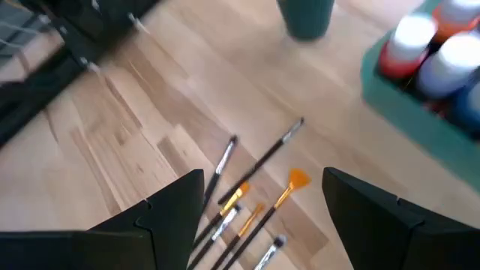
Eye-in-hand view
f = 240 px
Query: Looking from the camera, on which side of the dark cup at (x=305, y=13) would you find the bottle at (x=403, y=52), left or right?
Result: right
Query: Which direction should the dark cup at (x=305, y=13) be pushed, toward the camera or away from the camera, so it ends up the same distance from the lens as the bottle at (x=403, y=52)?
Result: toward the camera
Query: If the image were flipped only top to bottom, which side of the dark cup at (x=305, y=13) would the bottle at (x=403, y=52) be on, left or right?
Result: right
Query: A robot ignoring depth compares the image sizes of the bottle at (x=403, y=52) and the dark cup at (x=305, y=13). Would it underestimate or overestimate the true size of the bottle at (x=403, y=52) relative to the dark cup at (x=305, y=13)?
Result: overestimate
